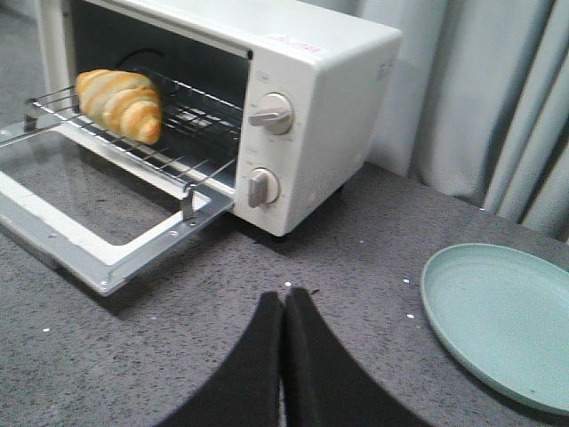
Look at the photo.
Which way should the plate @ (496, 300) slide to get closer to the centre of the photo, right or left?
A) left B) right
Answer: A
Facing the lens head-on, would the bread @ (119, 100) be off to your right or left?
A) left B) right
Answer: B
